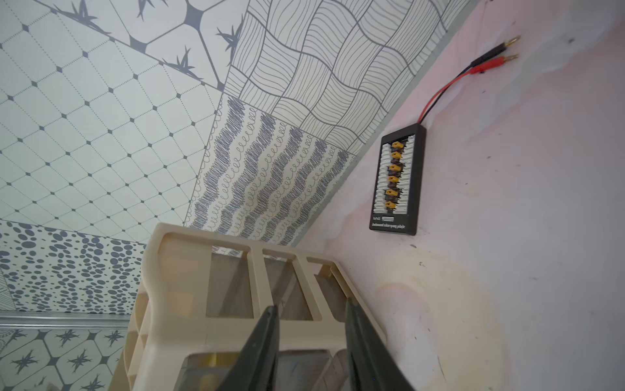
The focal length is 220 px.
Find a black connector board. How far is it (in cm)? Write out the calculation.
Location: (402, 148)
Edge pixels: (392, 232), (406, 126)
Size in the image = √((406 - 392)² + (232 - 126)²) = 107 px
Physical size ≈ 14.3 cm
Distance from the camera = focal length × physical size / size in the image = 220 × 14.3 / 107 = 29.4 cm
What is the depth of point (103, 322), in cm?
68.3
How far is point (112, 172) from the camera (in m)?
0.398
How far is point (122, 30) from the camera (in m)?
0.279
